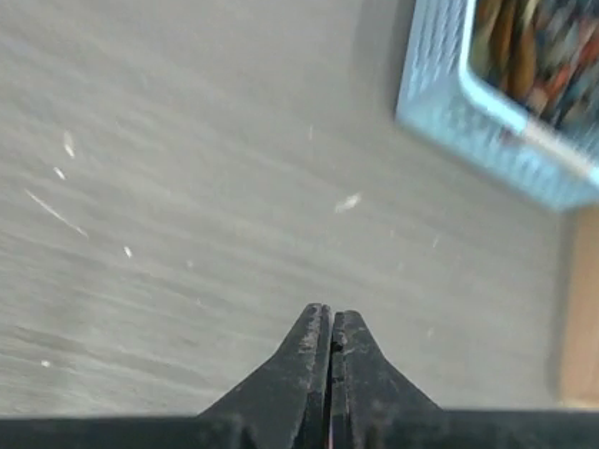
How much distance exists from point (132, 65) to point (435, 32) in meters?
0.22

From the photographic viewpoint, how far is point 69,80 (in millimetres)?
358

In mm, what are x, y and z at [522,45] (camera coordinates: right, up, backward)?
(184, 147, -502)

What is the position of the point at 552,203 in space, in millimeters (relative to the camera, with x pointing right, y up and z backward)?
(226, 18, -538)

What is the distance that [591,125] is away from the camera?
1.789 ft

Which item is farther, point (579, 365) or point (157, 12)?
point (579, 365)

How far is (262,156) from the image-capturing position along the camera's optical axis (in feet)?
1.35

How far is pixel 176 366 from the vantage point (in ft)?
1.15

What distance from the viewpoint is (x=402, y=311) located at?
0.44 m

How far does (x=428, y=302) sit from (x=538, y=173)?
0.475 feet

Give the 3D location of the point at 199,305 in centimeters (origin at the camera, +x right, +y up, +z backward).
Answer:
(-5.8, -4.8, -36.5)

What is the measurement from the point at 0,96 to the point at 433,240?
0.30 m

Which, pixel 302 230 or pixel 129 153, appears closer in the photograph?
pixel 129 153

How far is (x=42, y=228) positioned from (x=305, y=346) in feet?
0.84

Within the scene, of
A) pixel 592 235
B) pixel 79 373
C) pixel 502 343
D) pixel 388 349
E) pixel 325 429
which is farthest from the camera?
pixel 592 235

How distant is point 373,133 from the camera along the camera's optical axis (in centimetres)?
46.4

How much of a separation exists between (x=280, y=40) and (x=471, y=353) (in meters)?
0.27

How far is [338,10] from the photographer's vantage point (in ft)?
1.56

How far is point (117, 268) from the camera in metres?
0.35

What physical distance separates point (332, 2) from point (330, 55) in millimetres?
46

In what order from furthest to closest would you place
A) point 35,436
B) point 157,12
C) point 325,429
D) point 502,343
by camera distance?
point 502,343, point 157,12, point 325,429, point 35,436

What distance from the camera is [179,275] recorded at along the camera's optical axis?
0.36 meters
